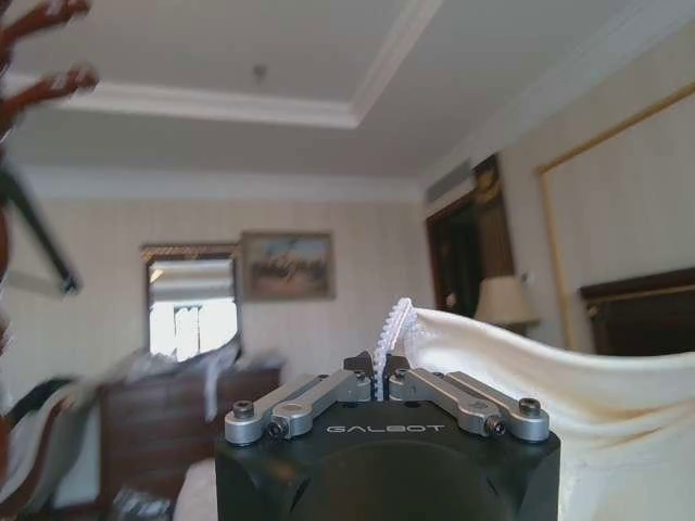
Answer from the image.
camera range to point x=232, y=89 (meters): 2.69
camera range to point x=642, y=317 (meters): 2.08
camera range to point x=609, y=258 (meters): 2.30
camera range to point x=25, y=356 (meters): 3.02
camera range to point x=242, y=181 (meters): 3.76
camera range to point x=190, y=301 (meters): 3.39
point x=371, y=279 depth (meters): 3.97
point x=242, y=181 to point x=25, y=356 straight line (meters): 2.08
